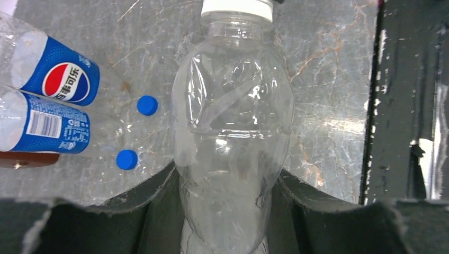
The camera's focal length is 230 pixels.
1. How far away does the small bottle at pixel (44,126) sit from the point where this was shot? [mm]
240
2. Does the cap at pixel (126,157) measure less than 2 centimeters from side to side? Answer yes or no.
no
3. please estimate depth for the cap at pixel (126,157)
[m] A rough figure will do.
0.34
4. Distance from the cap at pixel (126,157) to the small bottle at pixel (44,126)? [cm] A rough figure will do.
12
